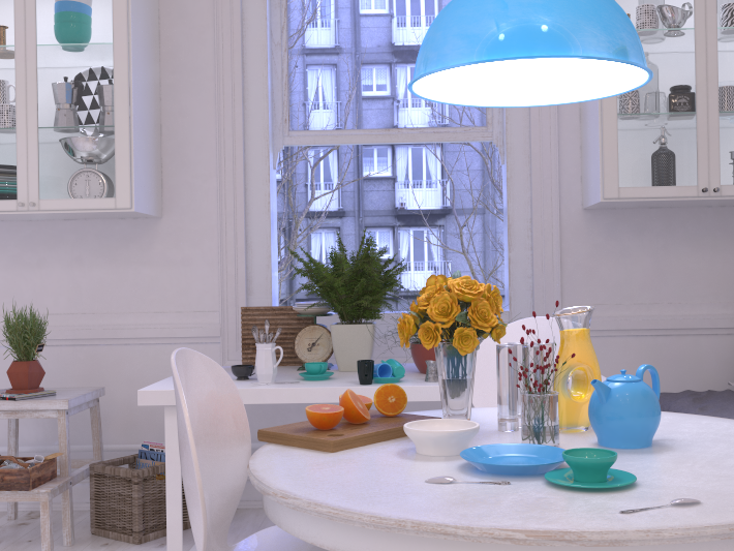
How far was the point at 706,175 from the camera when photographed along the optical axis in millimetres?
3447

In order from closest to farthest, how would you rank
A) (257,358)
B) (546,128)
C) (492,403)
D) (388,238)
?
1. (492,403)
2. (257,358)
3. (546,128)
4. (388,238)

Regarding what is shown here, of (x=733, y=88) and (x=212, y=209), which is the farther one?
(x=212, y=209)

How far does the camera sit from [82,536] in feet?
11.6

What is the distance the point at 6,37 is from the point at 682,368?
3.04 m

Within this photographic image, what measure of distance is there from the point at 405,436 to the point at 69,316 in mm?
2463

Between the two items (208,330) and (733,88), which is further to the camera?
(208,330)

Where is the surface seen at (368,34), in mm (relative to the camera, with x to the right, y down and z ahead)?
(7, -1069, 4065)

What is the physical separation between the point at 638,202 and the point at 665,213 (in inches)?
15.0

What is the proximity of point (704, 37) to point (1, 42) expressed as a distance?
107 inches

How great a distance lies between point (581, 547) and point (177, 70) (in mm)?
3202

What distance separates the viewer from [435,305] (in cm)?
196

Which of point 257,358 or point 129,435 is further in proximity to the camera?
point 129,435

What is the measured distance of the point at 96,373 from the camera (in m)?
3.98

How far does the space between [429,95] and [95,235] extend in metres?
2.16

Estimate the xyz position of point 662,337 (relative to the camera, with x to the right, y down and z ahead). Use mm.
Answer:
(1250, 263, 3848)

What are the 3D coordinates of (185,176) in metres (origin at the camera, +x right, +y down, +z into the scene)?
(-0.78, -0.43, 3.96)

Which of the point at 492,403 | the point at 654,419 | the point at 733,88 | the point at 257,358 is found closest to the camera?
the point at 654,419

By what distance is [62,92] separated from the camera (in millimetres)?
3585

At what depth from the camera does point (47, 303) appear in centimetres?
399

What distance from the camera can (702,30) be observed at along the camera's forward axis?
11.3ft

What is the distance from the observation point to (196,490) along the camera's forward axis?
150 cm

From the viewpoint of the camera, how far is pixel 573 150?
12.7 feet
